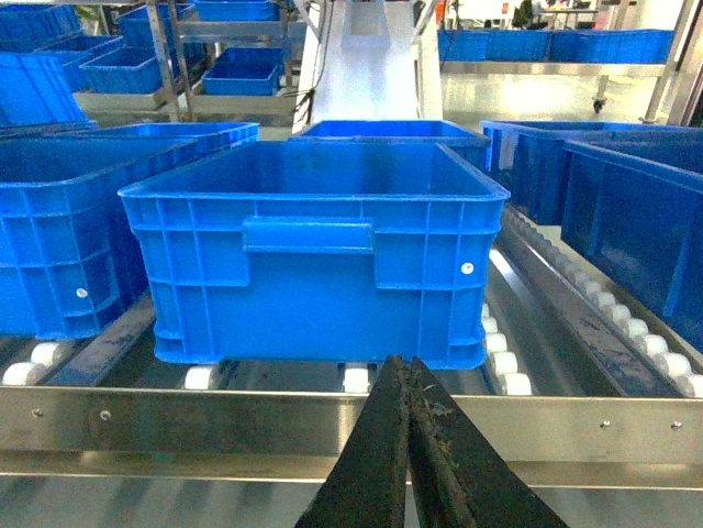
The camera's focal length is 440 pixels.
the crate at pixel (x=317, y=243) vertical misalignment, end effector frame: Down: 8.2 cm
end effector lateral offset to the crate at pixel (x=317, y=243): Left: 4.5 cm
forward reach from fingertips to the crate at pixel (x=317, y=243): 23.4 cm
